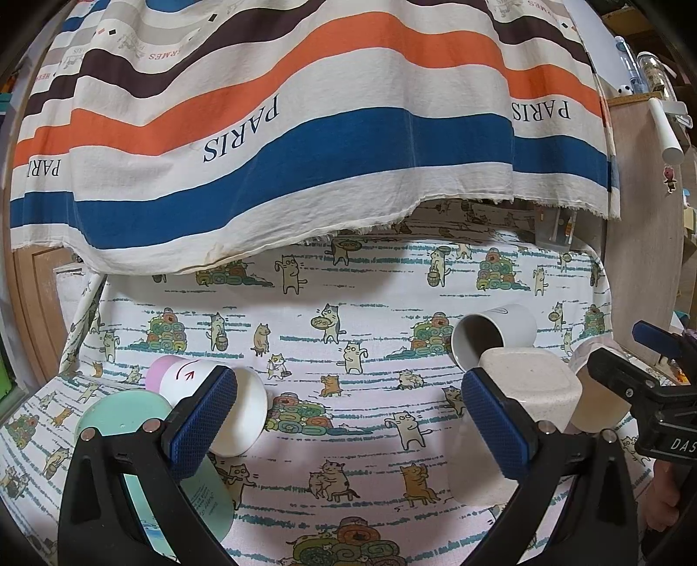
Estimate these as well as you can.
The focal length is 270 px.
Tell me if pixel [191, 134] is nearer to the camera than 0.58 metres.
Yes

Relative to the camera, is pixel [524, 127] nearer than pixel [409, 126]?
No

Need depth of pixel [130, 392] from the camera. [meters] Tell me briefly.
That's 0.123 metres.

